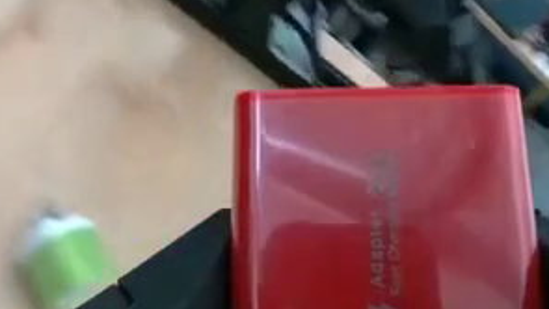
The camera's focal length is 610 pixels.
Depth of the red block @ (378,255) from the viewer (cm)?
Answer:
8.3 cm
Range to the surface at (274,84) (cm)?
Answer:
58.1 cm
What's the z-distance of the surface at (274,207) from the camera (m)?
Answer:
0.086 m
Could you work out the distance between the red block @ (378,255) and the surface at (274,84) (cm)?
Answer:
50.5 cm
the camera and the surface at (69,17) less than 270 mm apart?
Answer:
no
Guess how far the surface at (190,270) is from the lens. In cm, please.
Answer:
8.0 cm
